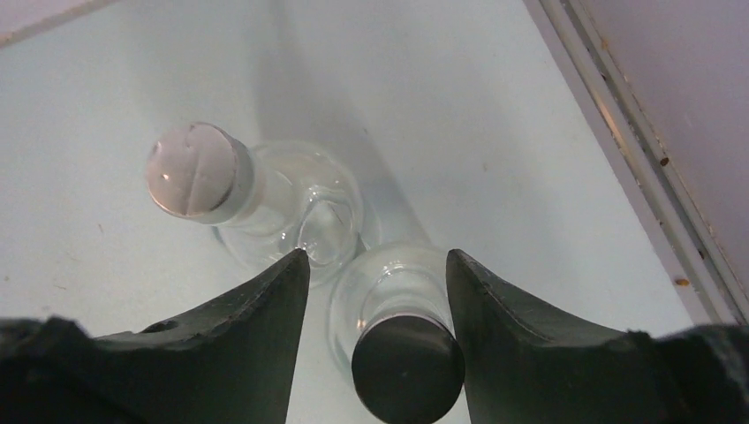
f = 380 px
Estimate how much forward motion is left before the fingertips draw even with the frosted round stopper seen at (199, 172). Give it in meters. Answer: About 0.008 m, forward only.
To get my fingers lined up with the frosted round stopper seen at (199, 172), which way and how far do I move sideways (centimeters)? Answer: 5.8 cm left or so.
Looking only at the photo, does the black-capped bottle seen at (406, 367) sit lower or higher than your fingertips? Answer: In the photo, the black-capped bottle seen at (406, 367) appears lower than the fingertips.
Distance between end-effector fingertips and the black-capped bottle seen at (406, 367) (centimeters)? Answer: It's 4.9 cm.
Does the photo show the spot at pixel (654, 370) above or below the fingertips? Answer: The spot at pixel (654, 370) appears below the fingertips in the photo.
